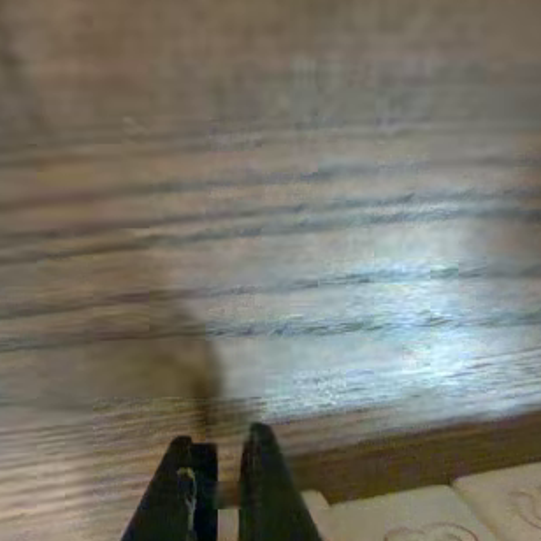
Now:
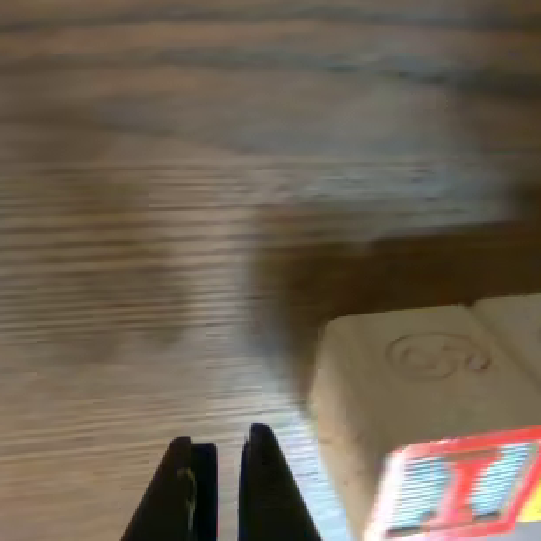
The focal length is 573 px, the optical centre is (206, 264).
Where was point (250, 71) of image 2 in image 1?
[75, 347]
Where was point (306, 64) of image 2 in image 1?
[124, 336]
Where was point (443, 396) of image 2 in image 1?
out of view
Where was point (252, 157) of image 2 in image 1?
[90, 413]
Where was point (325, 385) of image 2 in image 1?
out of view
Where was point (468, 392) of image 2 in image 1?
out of view
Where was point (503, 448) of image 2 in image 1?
out of view
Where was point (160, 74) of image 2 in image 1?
out of view
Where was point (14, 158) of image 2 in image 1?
out of view
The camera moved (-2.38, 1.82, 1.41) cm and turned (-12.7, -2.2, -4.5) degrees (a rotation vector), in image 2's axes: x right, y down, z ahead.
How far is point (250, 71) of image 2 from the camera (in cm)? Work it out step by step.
Same point in image 1: (75, 347)
Lens distortion: small
Without the rotation = (75, 347) rotated by (12.7, 2.2, 4.5) degrees = (98, 210)
Parallax in x = 98 − 250 = -152 px
Pixels from centre = 98 − 206 = -108 px
Depth = (focal length × move right − pixels from centre × move ahead) / parallax = (573 × (-2.38) − (-108) × 1.41) / (-152) = (-1363.74 − (-152.28)) / (-152) = -1211.46 / (-152) = 8.0 cm
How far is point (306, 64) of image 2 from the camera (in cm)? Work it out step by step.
Same point in image 1: (124, 336)
Lens distortion: small
Without the rotation = (124, 336) rotated by (12.7, 2.2, 4.5) degrees = (146, 203)
Parallax in x = 146 − 306 = -160 px
Pixels from centre = 146 − 206 = -60 px
Depth = (focal length × move right − pixels from centre × move ahead) / parallax = (573 × (-2.38) − (-60) × 1.41) / (-160) = (-1363.74 − (-84.6)) / (-160) = -1279.14 / (-160) = 8.0 cm
